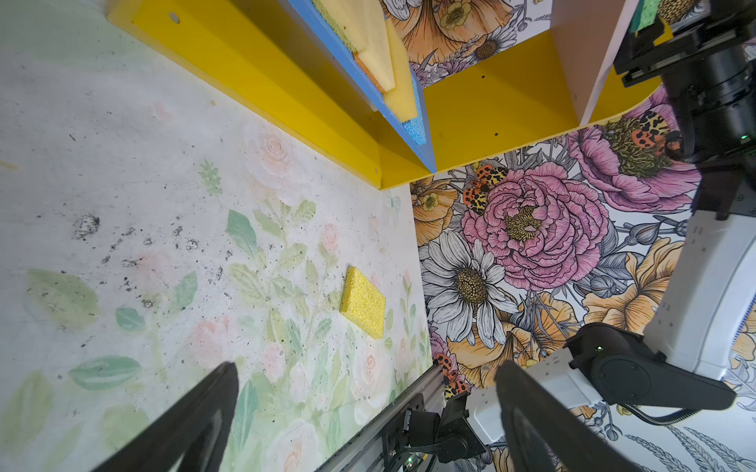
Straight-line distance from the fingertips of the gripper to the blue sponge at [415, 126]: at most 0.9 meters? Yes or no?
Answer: yes
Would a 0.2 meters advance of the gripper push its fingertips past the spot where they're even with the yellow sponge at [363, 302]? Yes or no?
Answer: no
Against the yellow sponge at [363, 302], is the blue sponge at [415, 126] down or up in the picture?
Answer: up
